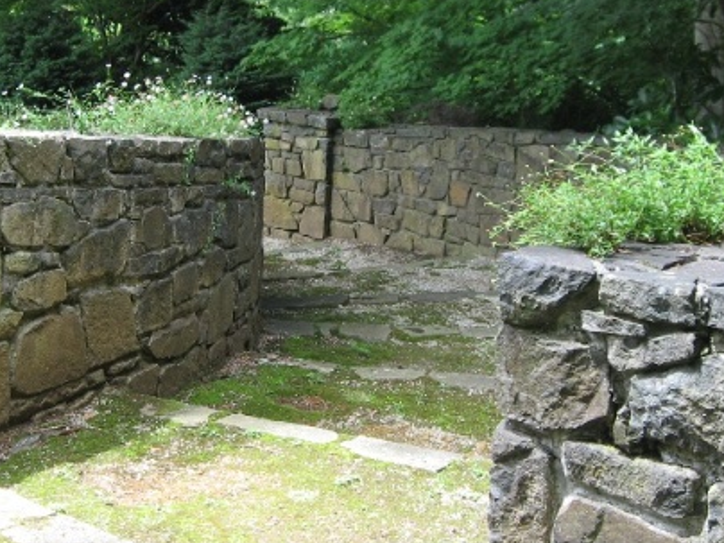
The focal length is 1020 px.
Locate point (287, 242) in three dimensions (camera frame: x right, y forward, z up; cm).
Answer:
(-91, 1245, 35)

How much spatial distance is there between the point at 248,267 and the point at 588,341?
486 cm

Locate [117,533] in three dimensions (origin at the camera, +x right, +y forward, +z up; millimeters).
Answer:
(-787, 3276, -839)

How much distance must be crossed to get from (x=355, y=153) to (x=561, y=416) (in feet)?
33.2

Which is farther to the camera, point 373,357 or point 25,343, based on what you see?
point 373,357

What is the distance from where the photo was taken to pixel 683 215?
251 cm

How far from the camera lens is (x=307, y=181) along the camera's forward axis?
12528mm

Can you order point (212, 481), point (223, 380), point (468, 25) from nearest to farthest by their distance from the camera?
1. point (212, 481)
2. point (223, 380)
3. point (468, 25)

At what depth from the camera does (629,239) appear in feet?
7.91

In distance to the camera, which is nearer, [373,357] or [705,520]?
[705,520]

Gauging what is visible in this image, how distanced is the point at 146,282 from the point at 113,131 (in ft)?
2.88

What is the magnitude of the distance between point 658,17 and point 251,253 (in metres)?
4.17

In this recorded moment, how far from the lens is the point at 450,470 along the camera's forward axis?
4149 mm

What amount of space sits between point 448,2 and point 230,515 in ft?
21.5

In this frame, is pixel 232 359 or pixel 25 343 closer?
pixel 25 343

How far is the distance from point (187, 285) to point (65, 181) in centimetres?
138

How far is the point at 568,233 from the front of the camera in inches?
91.9

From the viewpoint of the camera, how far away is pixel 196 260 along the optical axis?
18.9ft

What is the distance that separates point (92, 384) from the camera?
4.73 metres

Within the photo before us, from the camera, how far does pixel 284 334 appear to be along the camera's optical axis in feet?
23.8

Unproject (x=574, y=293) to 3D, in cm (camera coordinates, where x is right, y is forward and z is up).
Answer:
(41, 204, -4)

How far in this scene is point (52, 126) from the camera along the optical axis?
5.37 meters

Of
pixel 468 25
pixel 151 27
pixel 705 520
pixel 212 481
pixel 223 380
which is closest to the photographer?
pixel 705 520
